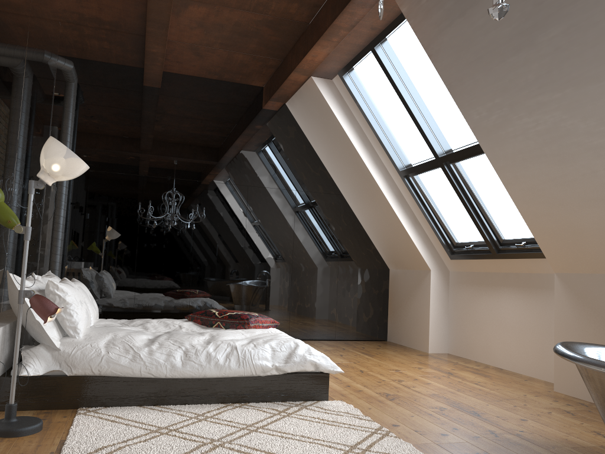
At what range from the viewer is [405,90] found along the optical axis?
5225 mm

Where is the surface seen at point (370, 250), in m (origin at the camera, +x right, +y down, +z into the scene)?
(0.95, 0.34, 7.38)

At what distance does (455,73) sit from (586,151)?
117 cm

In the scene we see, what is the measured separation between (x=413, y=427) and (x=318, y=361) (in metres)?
0.77

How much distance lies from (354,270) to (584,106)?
14.1 feet

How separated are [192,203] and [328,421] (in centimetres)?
411

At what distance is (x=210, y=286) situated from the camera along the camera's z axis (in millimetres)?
6671

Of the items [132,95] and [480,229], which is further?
[132,95]

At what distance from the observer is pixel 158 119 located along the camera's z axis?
261 inches

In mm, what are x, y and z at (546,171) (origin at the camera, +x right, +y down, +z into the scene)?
(1837, -415, 3940)

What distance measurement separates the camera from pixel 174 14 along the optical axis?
16.9 ft

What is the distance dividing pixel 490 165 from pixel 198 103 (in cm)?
378

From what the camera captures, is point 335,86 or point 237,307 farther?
point 237,307

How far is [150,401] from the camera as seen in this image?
10.9ft

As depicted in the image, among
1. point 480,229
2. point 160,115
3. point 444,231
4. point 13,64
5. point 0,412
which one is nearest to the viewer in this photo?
point 0,412

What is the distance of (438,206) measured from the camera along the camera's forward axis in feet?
19.7

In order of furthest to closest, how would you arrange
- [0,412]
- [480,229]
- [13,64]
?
[480,229] > [13,64] > [0,412]

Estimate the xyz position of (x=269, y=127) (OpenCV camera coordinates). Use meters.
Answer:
(-0.45, -1.33, 7.06)

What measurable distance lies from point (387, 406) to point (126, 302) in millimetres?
3863

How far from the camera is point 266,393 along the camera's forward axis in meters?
3.56

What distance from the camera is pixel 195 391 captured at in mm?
3421

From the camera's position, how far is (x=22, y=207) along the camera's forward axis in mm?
4363
